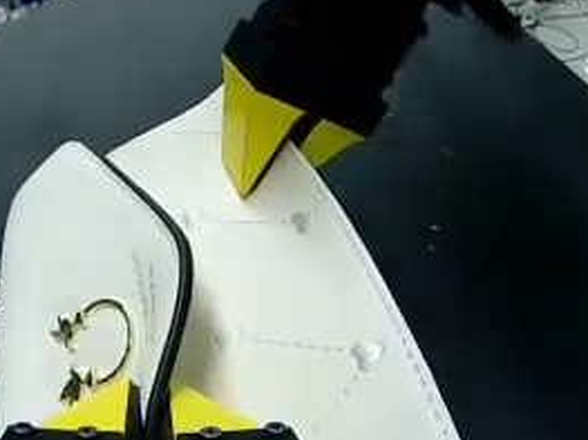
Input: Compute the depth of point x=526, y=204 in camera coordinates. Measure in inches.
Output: 8.2 in
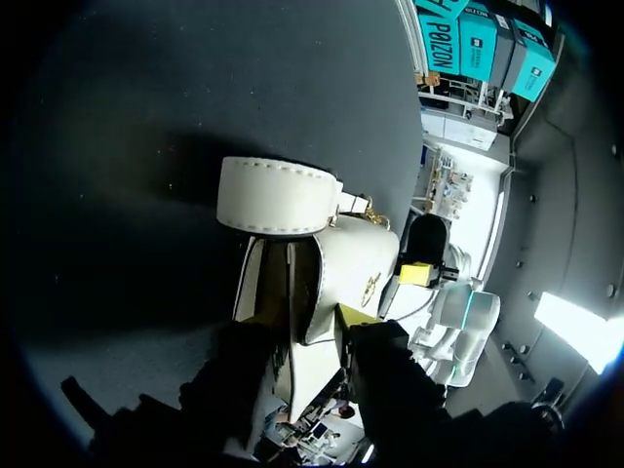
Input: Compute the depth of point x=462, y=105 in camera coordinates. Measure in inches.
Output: 96.6 in
